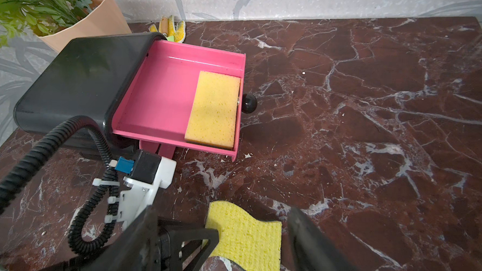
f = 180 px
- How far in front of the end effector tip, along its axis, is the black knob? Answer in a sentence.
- Along where the gripper points, the separation between its tips and the black knob is 19.6 centimeters.
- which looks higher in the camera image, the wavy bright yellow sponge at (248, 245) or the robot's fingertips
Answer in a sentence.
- In the camera image, the robot's fingertips appear higher than the wavy bright yellow sponge at (248, 245).
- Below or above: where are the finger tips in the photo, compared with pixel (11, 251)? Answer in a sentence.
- The finger tips appear above pixel (11, 251) in the photo.
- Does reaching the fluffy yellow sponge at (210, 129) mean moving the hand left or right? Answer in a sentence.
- Compared with the jaws, the fluffy yellow sponge at (210, 129) is off to the left.
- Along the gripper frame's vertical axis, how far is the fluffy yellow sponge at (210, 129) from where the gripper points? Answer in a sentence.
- In the end effector's frame, the vertical correction needed to align with the fluffy yellow sponge at (210, 129) is 5.6 centimeters down.
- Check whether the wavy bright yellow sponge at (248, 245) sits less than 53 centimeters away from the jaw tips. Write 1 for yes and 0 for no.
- 1
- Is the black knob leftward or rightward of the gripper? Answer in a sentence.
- Aligning the TCP with the black knob requires a shift to the right.
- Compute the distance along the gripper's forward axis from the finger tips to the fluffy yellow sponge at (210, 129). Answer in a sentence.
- Moving straight along its axis, the tool tip reaches the level of the fluffy yellow sponge at (210, 129) after 16.4 centimeters.
